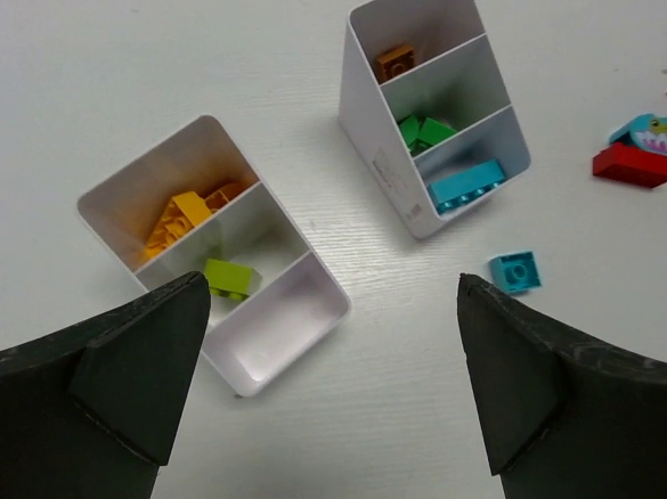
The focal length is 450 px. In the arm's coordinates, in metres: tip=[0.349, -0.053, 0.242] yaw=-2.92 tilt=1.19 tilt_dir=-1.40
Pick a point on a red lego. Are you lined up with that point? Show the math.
Red lego: at (633, 165)
Going straight down, the gripper lands at: (304, 334)
Gap right in the picture ≈ 0.288 m
Gap up in the picture ≈ 0.150 m
Picture right, in the arm's axes = (cos(yaw), sin(yaw)) = (cos(-2.92), sin(-2.92)) = (-0.976, -0.220)
Picture up, in the arm's axes = (-sin(yaw), cos(yaw)) = (0.220, -0.976)
Move = gap right * picture right + gap up * picture up = 0.288 * (-0.976, -0.220) + 0.150 * (0.220, -0.976) = (-0.248, -0.210) m
New position = tip + move = (0.349, -0.053) + (-0.248, -0.210) = (0.101, -0.263) m
Distance to move = sqrt((-0.248)^2 + (-0.210)^2) = 0.325 m
Lined up (within 0.02 m)? 0.325 >= 0.02, so no
